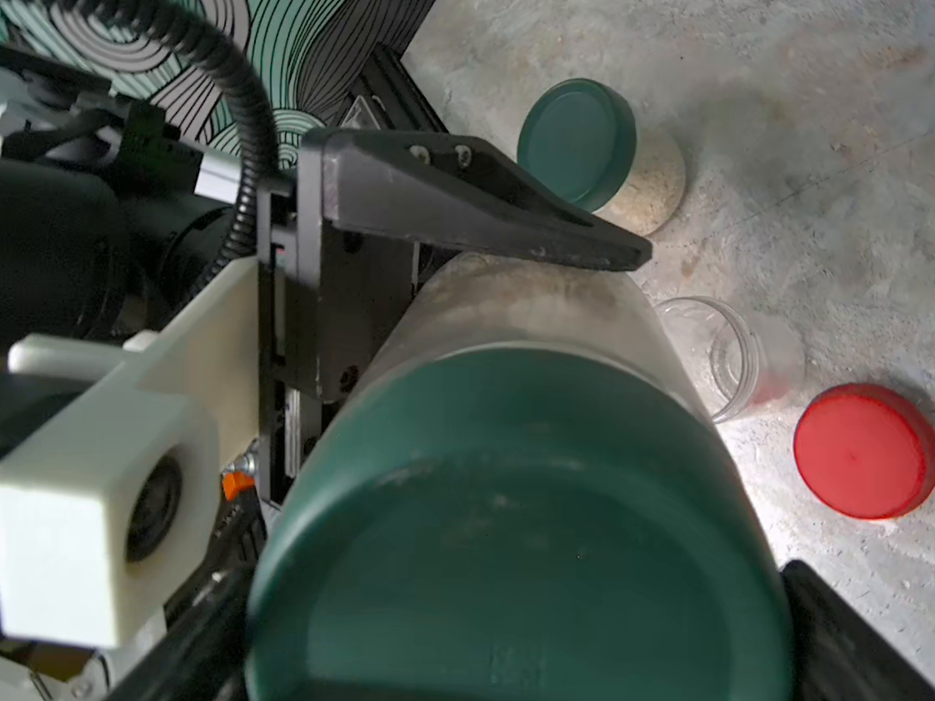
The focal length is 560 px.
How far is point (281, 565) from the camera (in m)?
0.068
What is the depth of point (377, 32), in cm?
68.9
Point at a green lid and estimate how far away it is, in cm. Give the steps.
Position in the image: (520, 607)
Opposite edges: (259, 563), (772, 563)
Size in the image = 772 - 259 = 513 px
Real size ~ 6.3 cm
Depth = focal length * real size / size in the image = 560 * 6.3 / 513 = 6.9 cm
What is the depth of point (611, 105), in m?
0.345
